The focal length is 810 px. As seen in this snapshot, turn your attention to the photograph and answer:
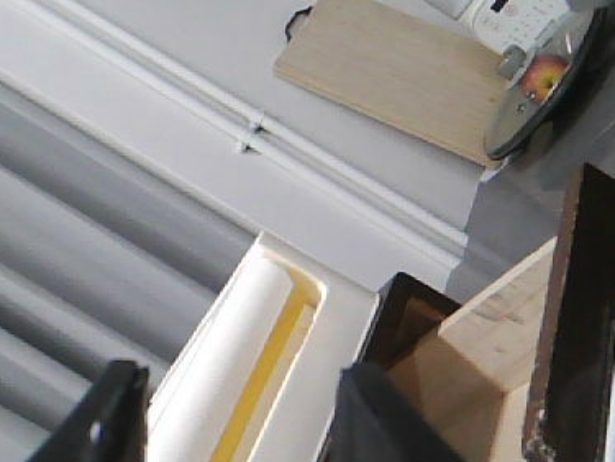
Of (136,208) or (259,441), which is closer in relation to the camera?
(259,441)

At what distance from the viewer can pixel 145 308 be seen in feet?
3.246

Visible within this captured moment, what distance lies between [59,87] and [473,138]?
646 mm

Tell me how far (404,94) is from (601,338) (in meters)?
1.082

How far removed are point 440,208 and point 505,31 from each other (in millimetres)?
293

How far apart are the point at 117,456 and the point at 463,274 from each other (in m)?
1.024

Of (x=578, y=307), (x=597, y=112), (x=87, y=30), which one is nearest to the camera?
(x=578, y=307)

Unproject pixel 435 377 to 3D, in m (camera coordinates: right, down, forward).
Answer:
(0.069, 0.079, 0.453)

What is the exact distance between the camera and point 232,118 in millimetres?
1173

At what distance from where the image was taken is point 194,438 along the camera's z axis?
1.154 feet

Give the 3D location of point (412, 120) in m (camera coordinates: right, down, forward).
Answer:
(0.166, -0.177, 1.298)

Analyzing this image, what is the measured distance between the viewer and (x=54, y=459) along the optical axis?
8.3 cm

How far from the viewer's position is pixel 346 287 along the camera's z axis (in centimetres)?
42.5

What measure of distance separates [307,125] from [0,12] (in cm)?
47.8

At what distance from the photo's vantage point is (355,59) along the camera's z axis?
135.3 cm

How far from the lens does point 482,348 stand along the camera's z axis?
0.424 meters

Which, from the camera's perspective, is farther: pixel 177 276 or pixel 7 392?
pixel 177 276

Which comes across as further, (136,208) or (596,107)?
(136,208)

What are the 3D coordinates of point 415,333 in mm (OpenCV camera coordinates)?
(57, 54, 440)

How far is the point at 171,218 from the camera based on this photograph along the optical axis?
3.487 feet

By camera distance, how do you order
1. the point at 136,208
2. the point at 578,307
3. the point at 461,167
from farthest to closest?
1. the point at 461,167
2. the point at 136,208
3. the point at 578,307

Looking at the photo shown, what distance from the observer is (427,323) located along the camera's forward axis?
0.437 metres

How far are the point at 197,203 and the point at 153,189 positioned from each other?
6.6 centimetres
